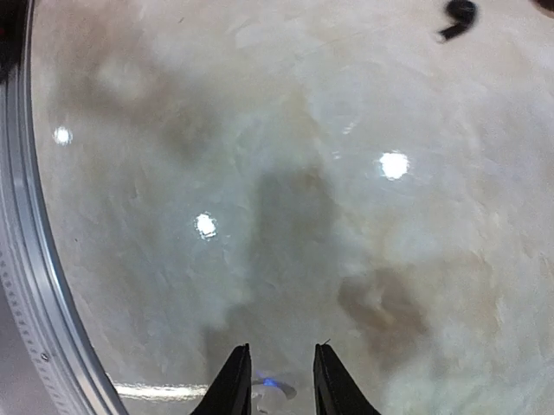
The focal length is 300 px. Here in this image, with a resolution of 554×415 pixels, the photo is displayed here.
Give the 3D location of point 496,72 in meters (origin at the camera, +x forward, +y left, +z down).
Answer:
(0.114, -0.114, -0.070)

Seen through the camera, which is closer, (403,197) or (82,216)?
(403,197)

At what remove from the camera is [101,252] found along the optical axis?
176 mm

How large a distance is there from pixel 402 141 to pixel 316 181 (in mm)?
46

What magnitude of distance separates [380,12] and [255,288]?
0.16m

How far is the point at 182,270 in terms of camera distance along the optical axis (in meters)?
0.16

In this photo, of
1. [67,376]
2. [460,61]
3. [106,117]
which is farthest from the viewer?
[67,376]

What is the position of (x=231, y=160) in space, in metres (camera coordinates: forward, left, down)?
(0.150, 0.024, -0.024)

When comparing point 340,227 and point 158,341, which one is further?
point 158,341

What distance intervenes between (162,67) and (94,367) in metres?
0.24

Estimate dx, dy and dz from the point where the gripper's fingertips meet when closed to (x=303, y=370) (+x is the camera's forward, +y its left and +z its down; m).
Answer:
(0.055, -0.013, 0.040)

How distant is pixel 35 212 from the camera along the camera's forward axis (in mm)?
194

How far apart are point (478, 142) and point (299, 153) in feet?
0.30

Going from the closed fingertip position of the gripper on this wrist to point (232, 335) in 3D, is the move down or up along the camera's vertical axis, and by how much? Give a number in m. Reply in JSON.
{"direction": "down", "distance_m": 0.021}

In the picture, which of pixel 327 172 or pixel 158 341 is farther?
pixel 158 341

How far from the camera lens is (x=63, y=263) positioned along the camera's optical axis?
18.8 centimetres

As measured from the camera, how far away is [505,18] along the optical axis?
4.26 inches

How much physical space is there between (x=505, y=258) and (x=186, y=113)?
189 millimetres

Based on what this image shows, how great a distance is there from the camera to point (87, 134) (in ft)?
0.57

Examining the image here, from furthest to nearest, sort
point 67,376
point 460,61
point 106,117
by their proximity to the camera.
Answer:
1. point 67,376
2. point 106,117
3. point 460,61

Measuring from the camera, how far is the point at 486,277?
12.3 cm

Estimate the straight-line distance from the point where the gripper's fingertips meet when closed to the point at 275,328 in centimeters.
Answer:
5.9

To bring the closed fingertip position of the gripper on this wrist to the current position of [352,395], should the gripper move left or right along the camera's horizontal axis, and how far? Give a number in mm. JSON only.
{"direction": "right", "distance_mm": 17}

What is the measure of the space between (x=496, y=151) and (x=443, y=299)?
8.0 centimetres

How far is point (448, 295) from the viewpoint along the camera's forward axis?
0.421 feet

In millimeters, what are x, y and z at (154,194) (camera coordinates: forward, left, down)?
(162, 72, -7)

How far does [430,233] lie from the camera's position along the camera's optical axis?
12.9cm
